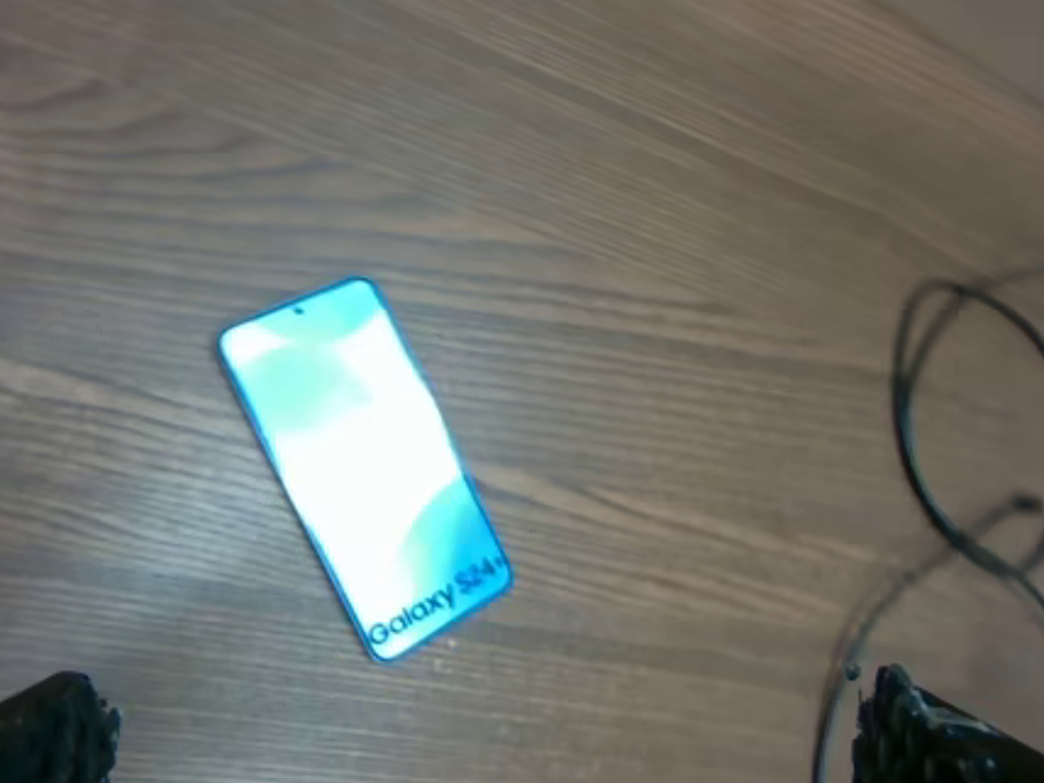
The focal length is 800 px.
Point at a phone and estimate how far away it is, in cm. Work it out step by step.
Pixel: (320, 362)
Opposite edges: (288, 304), (448, 622)
Apparent span = √((448 - 288)² + (622 - 304)²) = 356 px
Actual span ≈ 15.5 cm
Depth = focal length × actual span / apparent span = 800 × 15.5 / 356 = 34.8 cm
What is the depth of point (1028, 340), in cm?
57.1
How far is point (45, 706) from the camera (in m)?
0.08
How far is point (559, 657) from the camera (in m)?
0.38
